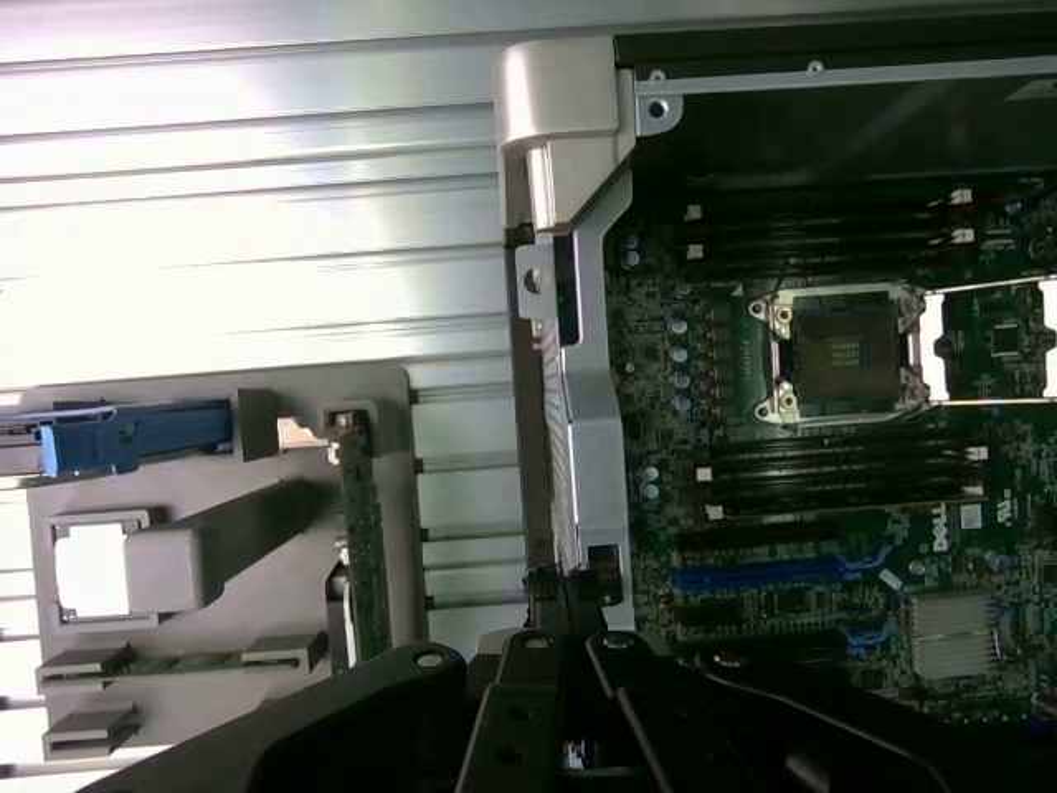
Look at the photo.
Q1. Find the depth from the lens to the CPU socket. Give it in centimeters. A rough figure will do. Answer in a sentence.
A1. It's 35 cm away.

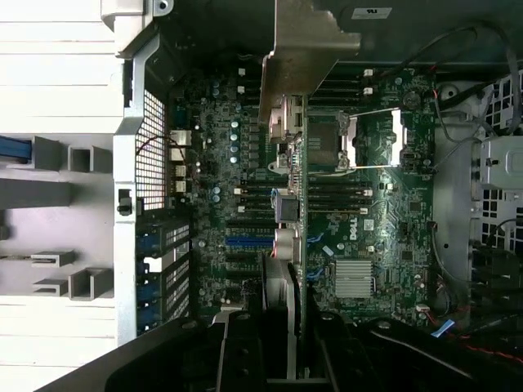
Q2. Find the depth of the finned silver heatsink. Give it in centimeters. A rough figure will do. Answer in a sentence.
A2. It's 38 cm away.

